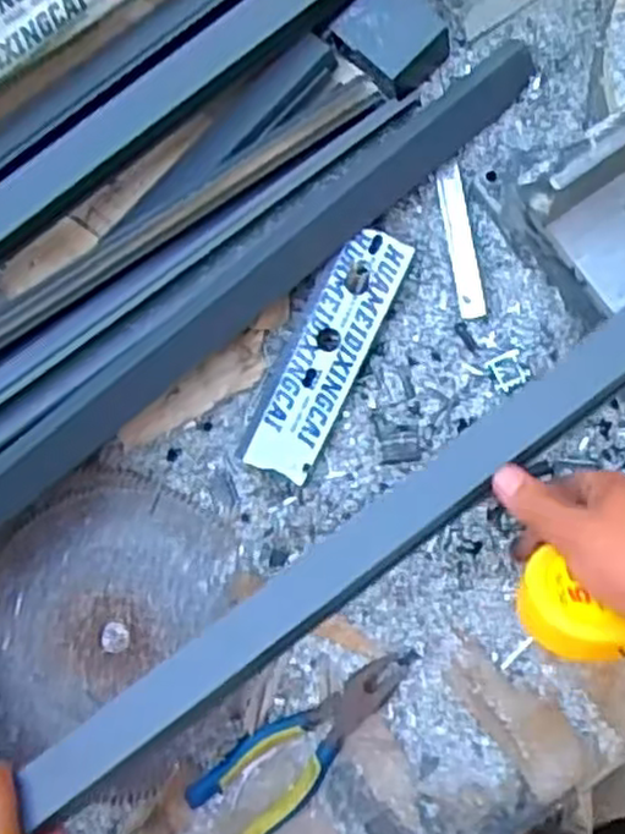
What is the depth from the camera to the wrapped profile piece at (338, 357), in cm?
68.2
